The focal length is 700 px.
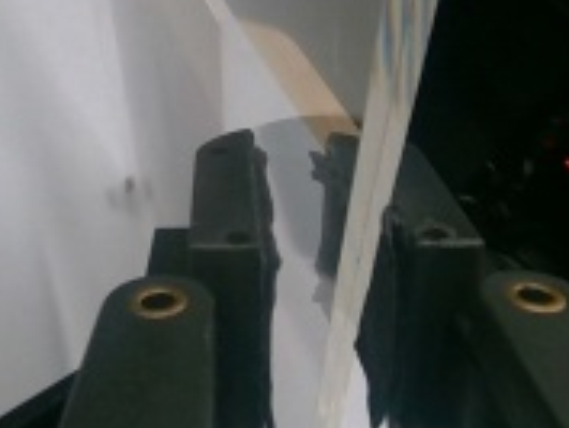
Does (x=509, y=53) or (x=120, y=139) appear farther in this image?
(x=509, y=53)

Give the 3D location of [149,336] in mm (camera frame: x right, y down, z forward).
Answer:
(-12, 11, 65)

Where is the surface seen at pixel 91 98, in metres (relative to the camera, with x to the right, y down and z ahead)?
(-0.126, -0.076, 0.445)

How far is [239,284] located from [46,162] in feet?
1.089

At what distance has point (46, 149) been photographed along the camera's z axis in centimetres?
38.9

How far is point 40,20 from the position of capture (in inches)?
18.73

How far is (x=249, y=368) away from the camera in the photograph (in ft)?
0.260

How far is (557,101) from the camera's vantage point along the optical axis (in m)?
1.749

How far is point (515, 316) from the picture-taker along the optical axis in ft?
0.226

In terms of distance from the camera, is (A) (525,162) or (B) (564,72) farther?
(A) (525,162)

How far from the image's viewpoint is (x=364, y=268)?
0.288 feet

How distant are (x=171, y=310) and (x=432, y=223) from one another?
1.22 inches

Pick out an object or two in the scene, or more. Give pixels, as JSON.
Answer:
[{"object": "sheet", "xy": [364, 82]}]

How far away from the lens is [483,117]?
1.700 m

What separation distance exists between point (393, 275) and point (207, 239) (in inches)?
0.84

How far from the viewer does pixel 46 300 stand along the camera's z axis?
1.043 ft

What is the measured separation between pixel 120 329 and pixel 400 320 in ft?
0.104

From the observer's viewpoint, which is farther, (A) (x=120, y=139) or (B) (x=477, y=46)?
(B) (x=477, y=46)
